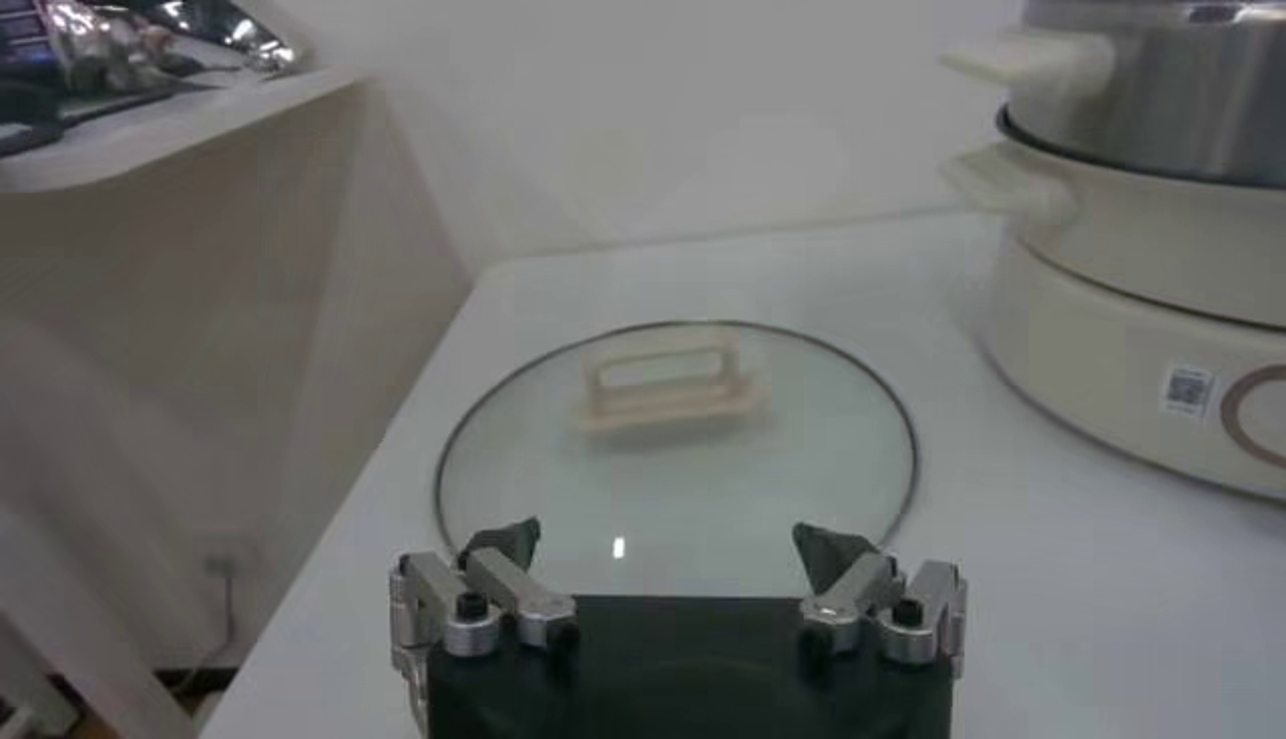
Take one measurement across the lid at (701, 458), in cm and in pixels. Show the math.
Physical span ≈ 27.7 cm
Opposite edges: (441, 458), (915, 458)
Span in pixels = 915 - 441 = 474 px
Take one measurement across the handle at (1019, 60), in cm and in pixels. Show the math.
Physical span ≈ 7.5 cm
Opposite edges: (943, 55), (1113, 68)
Span in pixels = √((1113 - 943)² + (68 - 55)²) = 170 px
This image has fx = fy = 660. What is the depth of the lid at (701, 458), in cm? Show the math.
Distance = focal length · physical span / span in pixels = 660 · 27.7 / 474 = 38.6 cm
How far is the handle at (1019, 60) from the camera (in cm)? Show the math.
Distance = focal length · physical span / span in pixels = 660 · 7.5 / 170 = 29.1 cm
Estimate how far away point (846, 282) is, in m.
0.538
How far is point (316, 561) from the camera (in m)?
0.349
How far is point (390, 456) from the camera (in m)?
0.417
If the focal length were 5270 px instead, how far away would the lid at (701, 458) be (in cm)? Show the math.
Distance = focal length · physical span / span in pixels = 5270 · 27.7 / 474 = 308.0 cm
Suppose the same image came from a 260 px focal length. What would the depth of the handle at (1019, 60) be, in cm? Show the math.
Distance = focal length · physical span / span in pixels = 260 · 7.5 / 170 = 11.5 cm
